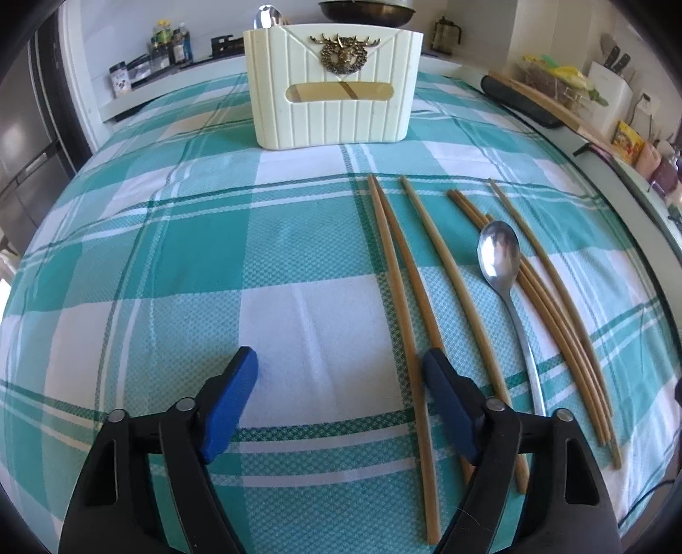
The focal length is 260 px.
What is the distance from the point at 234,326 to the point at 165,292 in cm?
5.6

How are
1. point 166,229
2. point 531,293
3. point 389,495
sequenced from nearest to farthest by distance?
1. point 389,495
2. point 531,293
3. point 166,229

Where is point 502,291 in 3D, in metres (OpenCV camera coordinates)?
(0.104, 0.006, 0.144)

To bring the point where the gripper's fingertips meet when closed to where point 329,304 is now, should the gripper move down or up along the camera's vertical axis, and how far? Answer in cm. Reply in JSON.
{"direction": "up", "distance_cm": 2.3}

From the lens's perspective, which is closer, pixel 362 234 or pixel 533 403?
pixel 533 403

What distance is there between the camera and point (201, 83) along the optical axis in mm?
447

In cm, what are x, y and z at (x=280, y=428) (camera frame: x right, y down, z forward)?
(-2.6, 6.5, 10.2)

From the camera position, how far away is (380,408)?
108mm

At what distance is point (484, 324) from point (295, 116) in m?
0.224

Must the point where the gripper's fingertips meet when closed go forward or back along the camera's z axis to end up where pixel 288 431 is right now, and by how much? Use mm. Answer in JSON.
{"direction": "back", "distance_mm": 29}

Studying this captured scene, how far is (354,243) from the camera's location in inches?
6.38

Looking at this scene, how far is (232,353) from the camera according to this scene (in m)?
0.121

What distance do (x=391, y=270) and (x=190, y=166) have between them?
22.4 centimetres

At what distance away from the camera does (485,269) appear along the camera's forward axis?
14.5cm

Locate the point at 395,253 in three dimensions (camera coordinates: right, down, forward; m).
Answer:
(0.034, -0.017, 0.156)

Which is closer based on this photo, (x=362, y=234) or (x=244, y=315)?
(x=244, y=315)

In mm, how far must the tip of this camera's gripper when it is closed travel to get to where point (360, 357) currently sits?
14

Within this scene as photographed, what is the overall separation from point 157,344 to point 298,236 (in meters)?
0.110

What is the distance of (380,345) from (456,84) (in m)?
0.703

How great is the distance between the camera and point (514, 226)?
18.2 centimetres

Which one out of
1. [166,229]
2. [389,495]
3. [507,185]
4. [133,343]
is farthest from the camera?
[507,185]

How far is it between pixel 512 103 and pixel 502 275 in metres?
0.497

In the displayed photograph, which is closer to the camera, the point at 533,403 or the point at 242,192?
the point at 533,403

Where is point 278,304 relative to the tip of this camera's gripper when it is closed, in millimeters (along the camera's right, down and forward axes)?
(-32, -23, 7)

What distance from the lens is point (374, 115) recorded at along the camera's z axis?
0.215 meters

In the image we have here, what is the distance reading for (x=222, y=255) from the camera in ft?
0.509

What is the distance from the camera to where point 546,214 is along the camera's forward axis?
0.646ft
